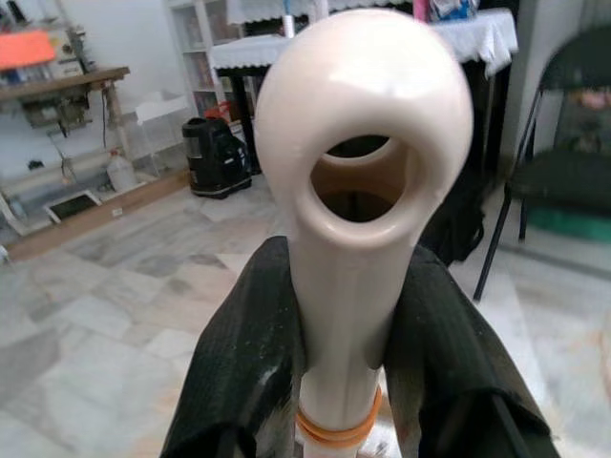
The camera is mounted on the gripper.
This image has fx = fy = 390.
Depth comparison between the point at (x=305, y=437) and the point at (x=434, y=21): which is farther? the point at (x=434, y=21)
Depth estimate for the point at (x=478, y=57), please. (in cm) 122.2 centimeters
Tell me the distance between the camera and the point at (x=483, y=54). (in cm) 119.6 centimeters
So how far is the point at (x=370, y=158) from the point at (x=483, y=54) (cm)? 135.5 centimeters
